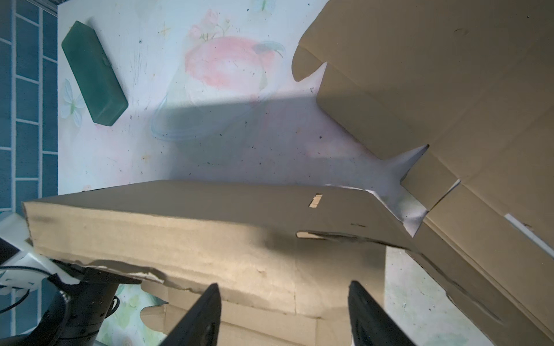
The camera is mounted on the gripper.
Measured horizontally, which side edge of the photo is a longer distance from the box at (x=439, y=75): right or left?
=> Left.
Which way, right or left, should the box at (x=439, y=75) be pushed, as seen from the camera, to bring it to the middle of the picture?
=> Left.
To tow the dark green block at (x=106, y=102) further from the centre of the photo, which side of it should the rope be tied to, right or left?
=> Left.
